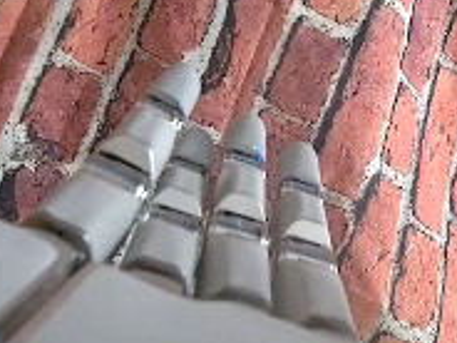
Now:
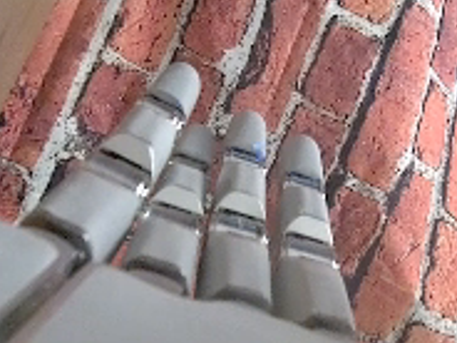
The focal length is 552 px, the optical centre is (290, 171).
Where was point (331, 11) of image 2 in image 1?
[297, 11]
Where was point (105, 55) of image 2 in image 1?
[56, 58]
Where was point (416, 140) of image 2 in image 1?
[384, 145]
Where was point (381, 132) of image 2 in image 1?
[348, 139]
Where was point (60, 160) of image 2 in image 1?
[9, 170]
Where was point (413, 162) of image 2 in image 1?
[381, 168]
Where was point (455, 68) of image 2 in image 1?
[425, 70]
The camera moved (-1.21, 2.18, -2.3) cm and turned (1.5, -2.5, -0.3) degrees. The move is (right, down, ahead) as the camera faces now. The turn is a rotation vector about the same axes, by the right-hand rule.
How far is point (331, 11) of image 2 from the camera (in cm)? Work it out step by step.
Match in image 1: (297, 11)
Lens distortion: small, but non-square pixels can throw off triangulation
Estimated depth ~ 57.5 cm
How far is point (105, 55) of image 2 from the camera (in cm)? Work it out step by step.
Match in image 1: (56, 58)
Lens distortion: small, but non-square pixels can throw off triangulation
Estimated depth ~ 56.7 cm
